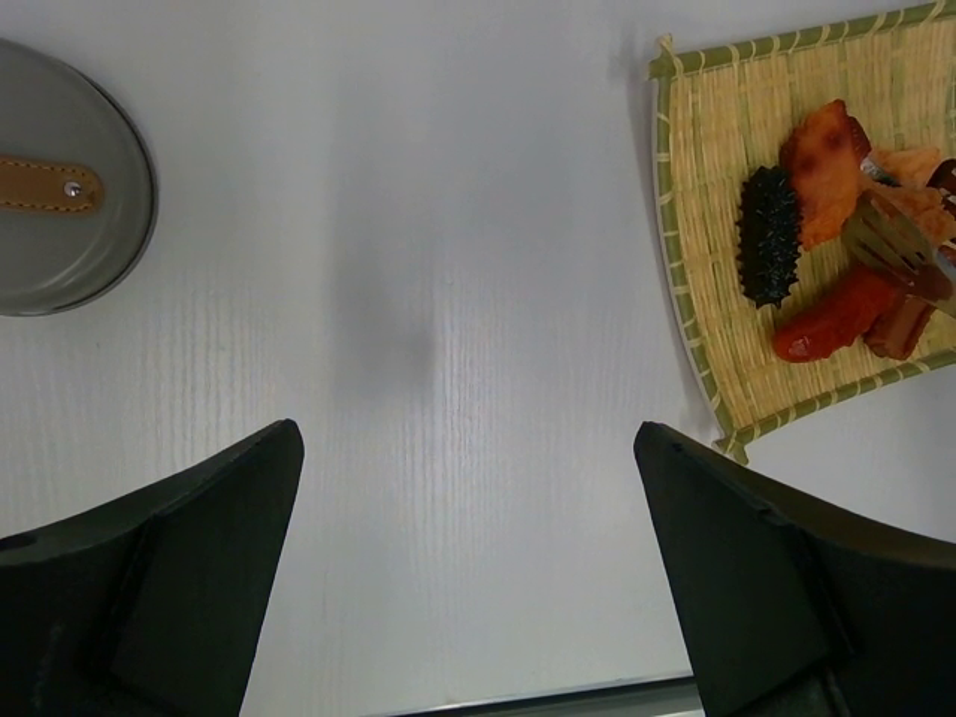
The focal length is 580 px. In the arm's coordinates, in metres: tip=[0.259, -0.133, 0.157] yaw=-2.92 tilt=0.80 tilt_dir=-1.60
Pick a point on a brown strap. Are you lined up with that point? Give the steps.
Brown strap: at (45, 187)
Going straight down, the gripper lands at: (402, 374)
Error right in the image ~ -0.141 m
Error up in the image ~ 0.078 m
Image right, in the arm's axes = (cos(yaw), sin(yaw)) = (cos(-2.92), sin(-2.92)) = (-0.976, -0.220)
Image up, in the arm's axes = (-sin(yaw), cos(yaw)) = (0.220, -0.976)
Move = error right * image right + error up * image up = -0.141 * (-0.976, -0.220) + 0.078 * (0.220, -0.976) = (0.155, -0.045) m
Goal = tip + move = (0.259, -0.133) + (0.155, -0.045) = (0.414, -0.178) m
Length of the move = sqrt(0.155**2 + (-0.045)**2) = 0.161 m
Lined up (within 0.02 m)? 0.161 >= 0.02, so no
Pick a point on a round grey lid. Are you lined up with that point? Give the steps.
Round grey lid: at (61, 260)
Going straight down, the gripper lands at: (402, 374)
Error right in the image ~ -0.140 m
Error up in the image ~ 0.050 m
Image right, in the arm's axes = (cos(yaw), sin(yaw)) = (cos(-2.92), sin(-2.92)) = (-0.976, -0.220)
Image up, in the arm's axes = (-sin(yaw), cos(yaw)) = (0.220, -0.976)
Move = error right * image right + error up * image up = -0.140 * (-0.976, -0.220) + 0.050 * (0.220, -0.976) = (0.148, -0.018) m
Goal = tip + move = (0.259, -0.133) + (0.148, -0.018) = (0.407, -0.151) m
Length of the move = sqrt(0.148**2 + (-0.018)**2) = 0.149 m
Lined up (within 0.02 m)? 0.149 >= 0.02, so no
